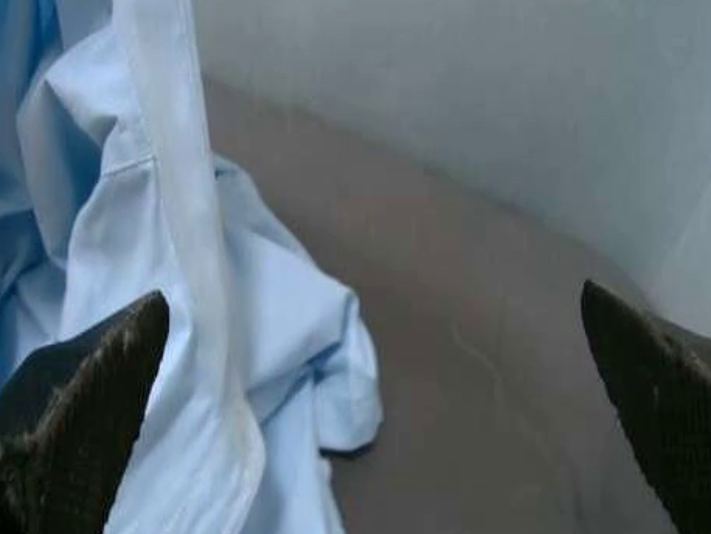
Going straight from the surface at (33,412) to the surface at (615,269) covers 24.2in.
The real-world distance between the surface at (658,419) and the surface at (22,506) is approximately 4.3in.
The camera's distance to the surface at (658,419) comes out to 3.8in.
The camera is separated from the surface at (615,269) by 23.0in.
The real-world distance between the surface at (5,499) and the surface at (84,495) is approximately 0.7in.
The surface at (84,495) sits 3.2in from the camera.
